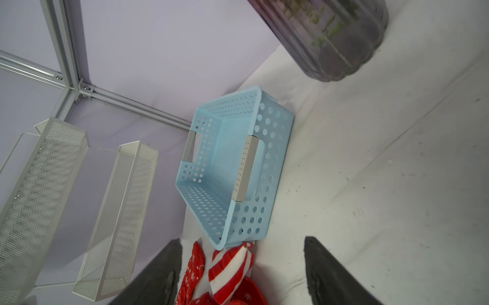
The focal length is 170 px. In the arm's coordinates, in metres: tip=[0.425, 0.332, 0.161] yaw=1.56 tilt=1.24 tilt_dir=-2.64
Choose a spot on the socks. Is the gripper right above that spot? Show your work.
Socks: pixel (230, 266)
Going straight down, the gripper lands at: (363, 249)
Gap right in the image: about -0.147 m
Gap up in the image: about -0.021 m
Image right, in the arm's axes = (cos(yaw), sin(yaw)) = (cos(1.56), sin(1.56)) = (0.011, 1.000)
Image up, in the arm's axes = (-sin(yaw), cos(yaw)) = (-1.000, 0.011)
Move = gap right * image right + gap up * image up = -0.147 * (0.011, 1.000) + (-0.021) * (-1.000, 0.011) = (0.019, -0.147) m
New position = tip + move = (0.425, 0.332) + (0.019, -0.147) = (0.444, 0.185) m
Length of the move = sqrt(0.019^2 + (-0.147)^2) = 0.148 m
Lined up (within 0.02 m)? 0.148 >= 0.02, so no
